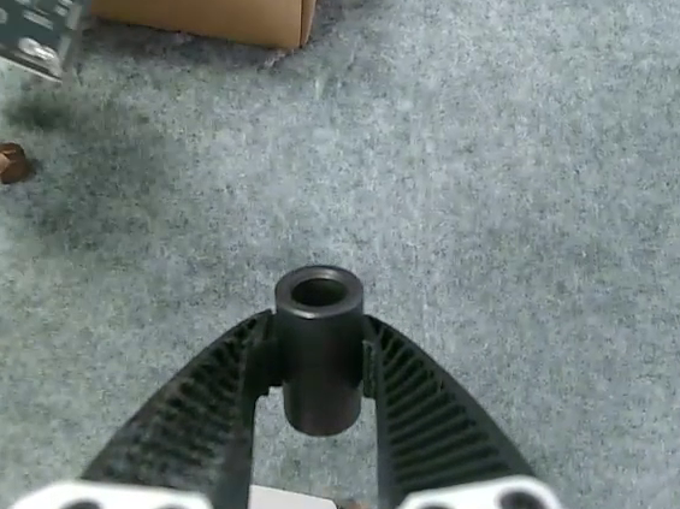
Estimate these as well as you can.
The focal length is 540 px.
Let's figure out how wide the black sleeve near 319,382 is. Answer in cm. About 1.8 cm
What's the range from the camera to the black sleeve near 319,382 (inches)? About 4.9 in
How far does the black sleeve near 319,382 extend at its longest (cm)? About 4.2 cm
